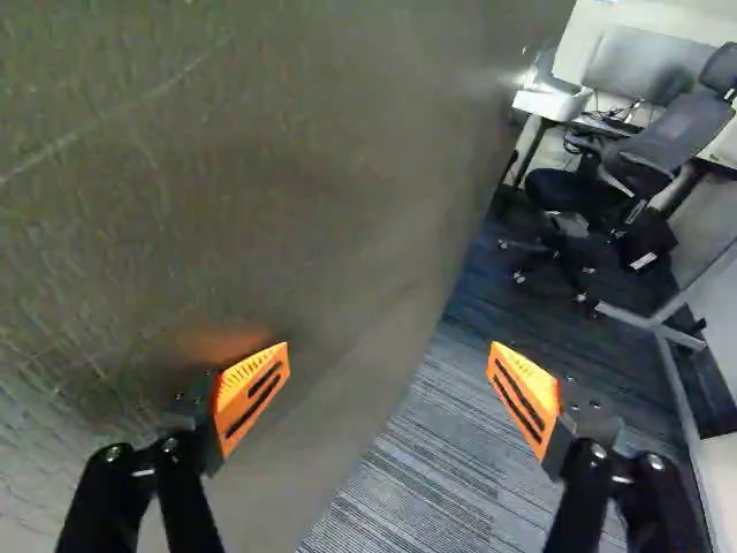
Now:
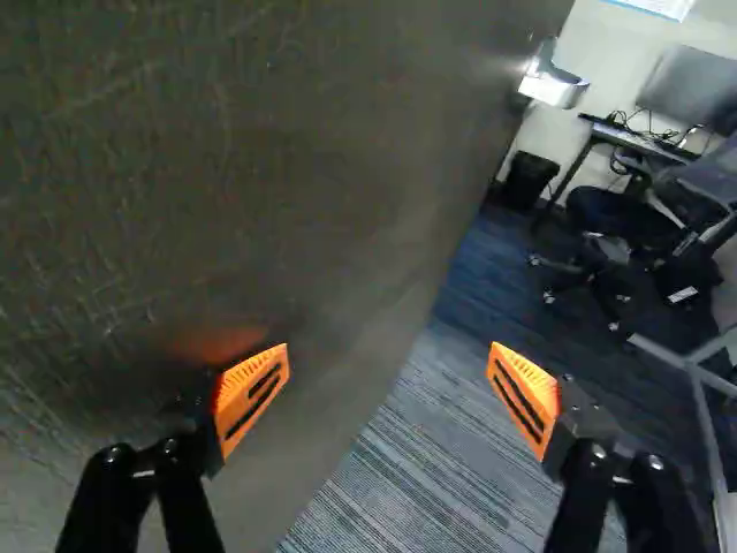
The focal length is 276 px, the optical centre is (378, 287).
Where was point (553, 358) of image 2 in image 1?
[528, 334]
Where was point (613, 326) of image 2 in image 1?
[581, 297]
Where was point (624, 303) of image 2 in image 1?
[590, 275]
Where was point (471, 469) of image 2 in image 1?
[458, 447]
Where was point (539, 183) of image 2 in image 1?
[501, 169]
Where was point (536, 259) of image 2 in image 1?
[504, 242]
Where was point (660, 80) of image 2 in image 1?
[602, 58]
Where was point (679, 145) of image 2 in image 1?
[626, 121]
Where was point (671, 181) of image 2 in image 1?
[618, 155]
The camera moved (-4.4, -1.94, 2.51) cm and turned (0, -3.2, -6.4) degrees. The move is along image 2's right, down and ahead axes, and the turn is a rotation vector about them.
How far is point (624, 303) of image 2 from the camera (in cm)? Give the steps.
Match in image 1: (590, 275)
Lens distortion: small
Corrected for the turn = (590, 275) rotated by (0, 3.2, 6.4) degrees = (616, 300)
Shift in x = 616 - 624 = -8 px, too small to triangulate
Depth by eye ≈ 175.8 cm
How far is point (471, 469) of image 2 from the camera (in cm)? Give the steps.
Match in image 1: (458, 447)
Lens distortion: small
Corrected for the turn = (458, 447) rotated by (0, 3.2, 6.4) degrees = (456, 459)
Shift in x = 456 - 471 = -15 px
Pixels from centre = 456 - 378 = 78 px
Depth = (focal length * move right - pixels from centre * move ahead) / shift = (276 * (-4.4) - 78 * 2.51) / (-15) = (-1214.4 - 195.78) / (-15) = -1410.18 / (-15) = 94.0 cm
